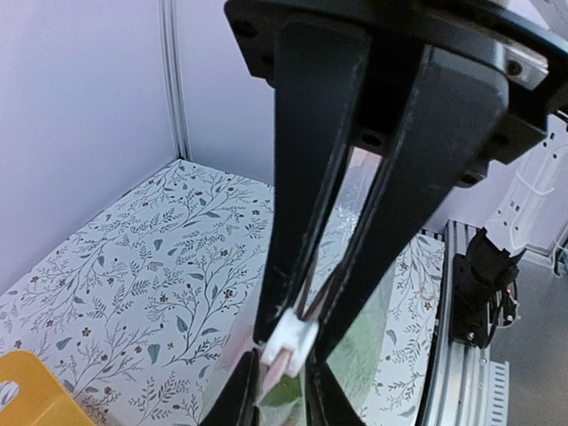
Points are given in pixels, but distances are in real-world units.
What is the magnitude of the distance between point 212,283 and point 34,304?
1.131 feet

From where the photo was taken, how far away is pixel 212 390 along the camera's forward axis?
1.098 ft

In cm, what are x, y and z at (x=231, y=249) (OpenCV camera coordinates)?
(-9.1, 7.3, 53.9)

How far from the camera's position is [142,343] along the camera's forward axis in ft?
1.240

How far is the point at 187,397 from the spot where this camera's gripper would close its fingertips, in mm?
321

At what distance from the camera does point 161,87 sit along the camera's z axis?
699 mm

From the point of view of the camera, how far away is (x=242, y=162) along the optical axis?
77.7 cm

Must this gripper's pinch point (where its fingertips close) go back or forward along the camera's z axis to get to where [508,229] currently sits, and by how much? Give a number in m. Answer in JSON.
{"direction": "forward", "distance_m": 0.228}

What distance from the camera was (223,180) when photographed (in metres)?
0.716

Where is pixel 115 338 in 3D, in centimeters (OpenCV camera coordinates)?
(-24.9, 19.3, 37.9)

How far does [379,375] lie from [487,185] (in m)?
0.449

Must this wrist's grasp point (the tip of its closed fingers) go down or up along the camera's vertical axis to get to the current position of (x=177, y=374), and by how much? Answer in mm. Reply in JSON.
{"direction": "down", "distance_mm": 169}

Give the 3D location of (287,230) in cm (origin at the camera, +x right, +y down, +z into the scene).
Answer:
(0.1, 0.5, 6.6)

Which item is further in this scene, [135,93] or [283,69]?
[135,93]

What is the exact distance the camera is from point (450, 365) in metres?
0.355

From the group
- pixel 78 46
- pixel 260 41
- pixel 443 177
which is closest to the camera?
pixel 443 177

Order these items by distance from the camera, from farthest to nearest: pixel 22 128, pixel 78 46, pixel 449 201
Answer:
pixel 449 201
pixel 78 46
pixel 22 128

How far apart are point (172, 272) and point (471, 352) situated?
0.505 meters

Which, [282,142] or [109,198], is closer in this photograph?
[282,142]

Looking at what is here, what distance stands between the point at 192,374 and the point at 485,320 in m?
0.456

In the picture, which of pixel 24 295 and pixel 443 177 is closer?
pixel 443 177

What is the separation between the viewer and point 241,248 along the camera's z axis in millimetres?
542

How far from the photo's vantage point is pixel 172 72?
69.3 centimetres

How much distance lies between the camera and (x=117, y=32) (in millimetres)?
515

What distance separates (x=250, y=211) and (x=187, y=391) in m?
0.380

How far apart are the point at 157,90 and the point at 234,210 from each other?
0.383 metres

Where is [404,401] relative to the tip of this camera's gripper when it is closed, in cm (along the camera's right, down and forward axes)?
(16.1, 20.1, 22.7)
